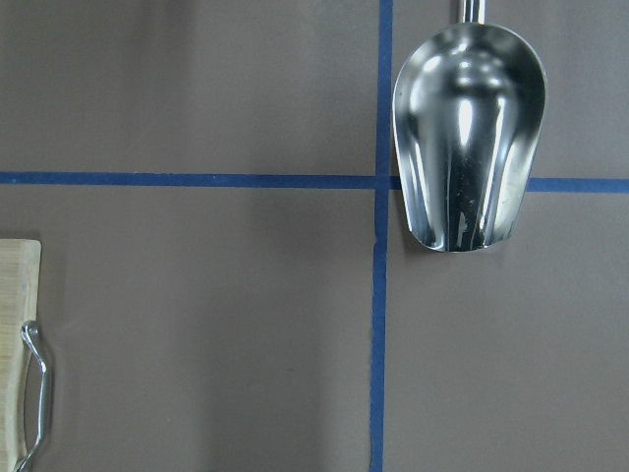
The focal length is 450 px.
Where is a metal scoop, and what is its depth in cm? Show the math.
Position in the image: (471, 133)
Edges: (392, 125), (541, 125)
Size in the image = 541 - 392 = 149 px
Physical size ≈ 9.7 cm
Distance = focal length × physical size / size in the image = 450 × 9.7 / 149 = 29.3 cm
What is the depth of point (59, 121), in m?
0.36
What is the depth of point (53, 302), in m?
0.35
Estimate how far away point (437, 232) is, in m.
0.32
